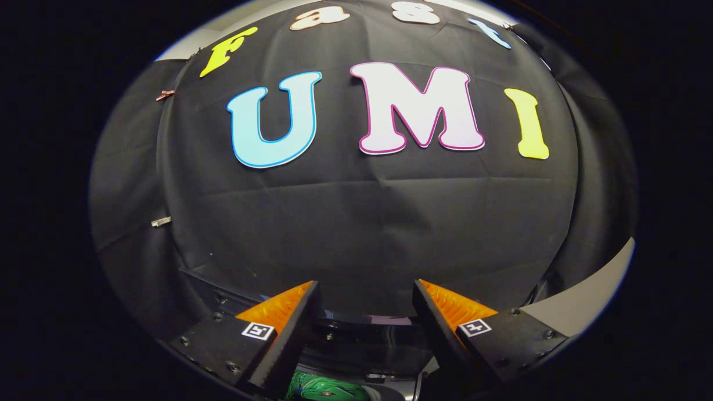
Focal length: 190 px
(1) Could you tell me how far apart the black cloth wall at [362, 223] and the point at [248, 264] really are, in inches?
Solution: 17.8 in
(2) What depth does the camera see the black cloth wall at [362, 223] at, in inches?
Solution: That's 19.4 in.
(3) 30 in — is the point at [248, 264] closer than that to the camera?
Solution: Yes
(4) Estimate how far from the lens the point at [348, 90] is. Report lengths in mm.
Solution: It's roughly 421 mm from the lens.
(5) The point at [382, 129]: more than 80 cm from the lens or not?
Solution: No
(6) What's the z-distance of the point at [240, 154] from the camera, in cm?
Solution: Maybe 48.1 cm.
